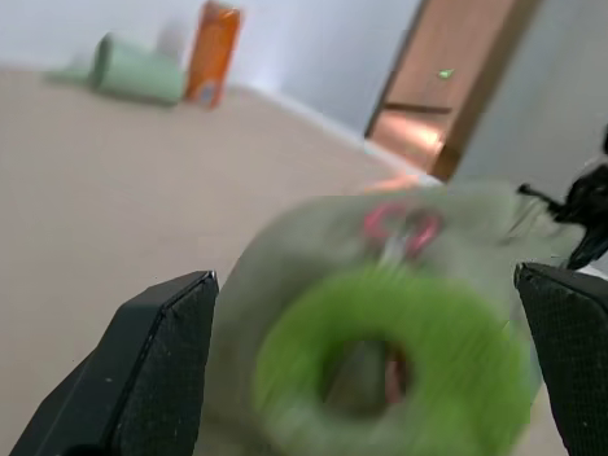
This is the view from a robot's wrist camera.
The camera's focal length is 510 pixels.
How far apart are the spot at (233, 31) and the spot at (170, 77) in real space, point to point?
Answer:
approx. 12.2 cm
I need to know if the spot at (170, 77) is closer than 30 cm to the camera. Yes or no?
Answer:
no
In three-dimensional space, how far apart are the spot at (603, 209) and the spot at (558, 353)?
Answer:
approx. 32.1 cm
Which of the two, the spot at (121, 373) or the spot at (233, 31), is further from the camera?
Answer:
the spot at (233, 31)
